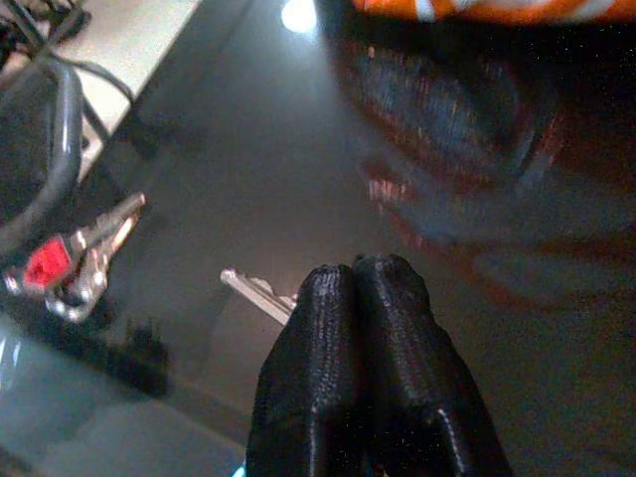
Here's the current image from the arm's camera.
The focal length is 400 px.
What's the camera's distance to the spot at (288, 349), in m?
0.060 m
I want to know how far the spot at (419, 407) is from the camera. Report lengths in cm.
5.3 cm
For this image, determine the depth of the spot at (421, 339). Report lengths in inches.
2.3 in
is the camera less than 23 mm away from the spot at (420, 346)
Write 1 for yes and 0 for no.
0
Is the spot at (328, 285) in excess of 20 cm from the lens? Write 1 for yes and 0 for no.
0
